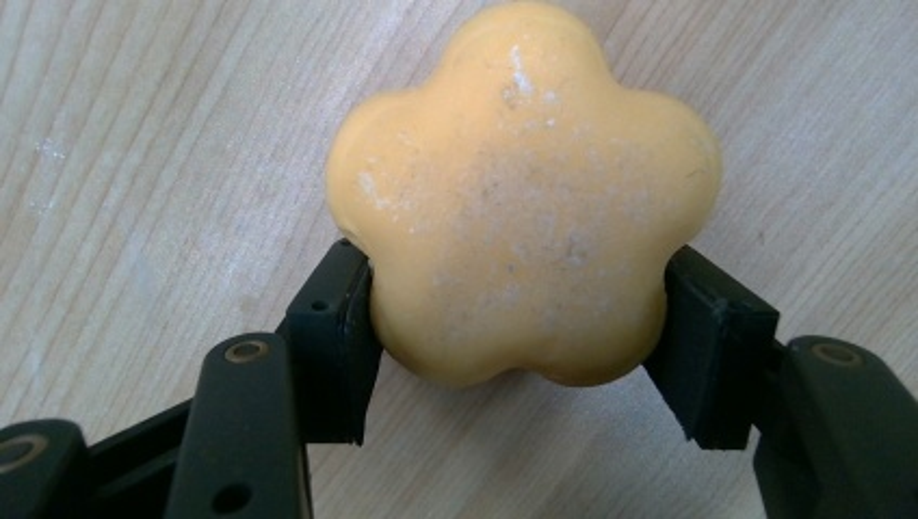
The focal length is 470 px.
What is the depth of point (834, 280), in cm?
10.6
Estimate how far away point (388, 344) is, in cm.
7.9
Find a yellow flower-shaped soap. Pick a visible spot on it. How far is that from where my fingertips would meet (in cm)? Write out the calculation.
Where the fingertips would meet: at (501, 268), depth ≈ 11.2 cm
Yellow flower-shaped soap: at (525, 178), depth ≈ 6.8 cm
Forward = object depth - fingertip depth = 6.8 - 11.2 = -4.4 cm
Right of the fingertips ≈ 0.0 cm
Down from the fingertips ≈ -1.4 cm
Distance = √(forward² + right² + down²) = √((-4.4)² + 0.0² + (-1.4)²) = 4.6 cm
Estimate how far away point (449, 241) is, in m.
0.07
